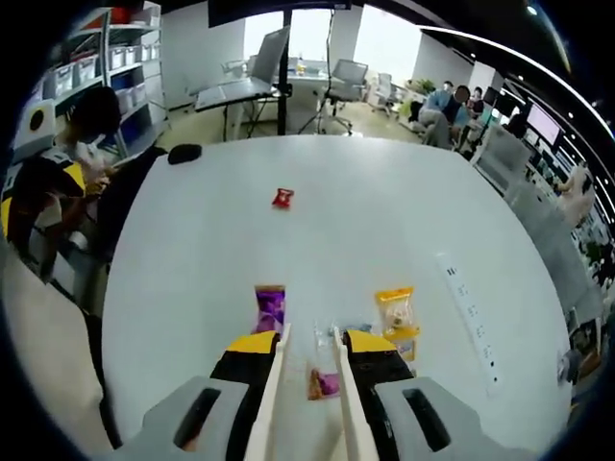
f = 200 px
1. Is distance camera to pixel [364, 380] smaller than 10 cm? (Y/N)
Y
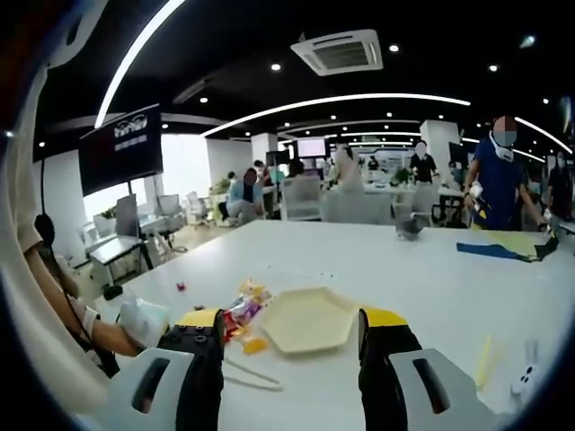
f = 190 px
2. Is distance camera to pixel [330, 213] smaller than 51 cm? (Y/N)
N
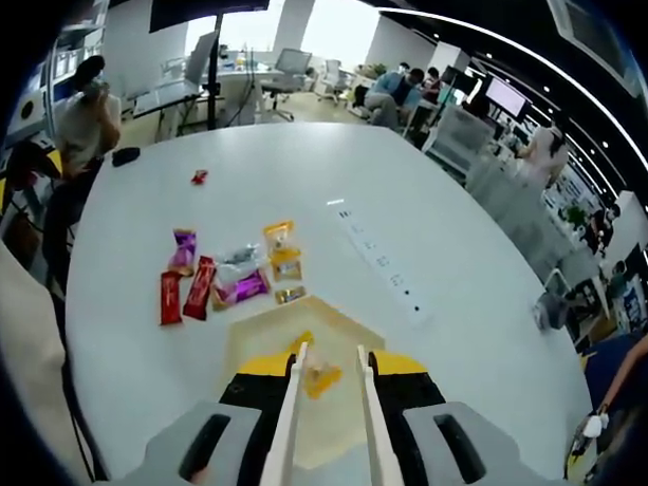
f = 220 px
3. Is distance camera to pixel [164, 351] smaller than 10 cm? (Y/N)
N
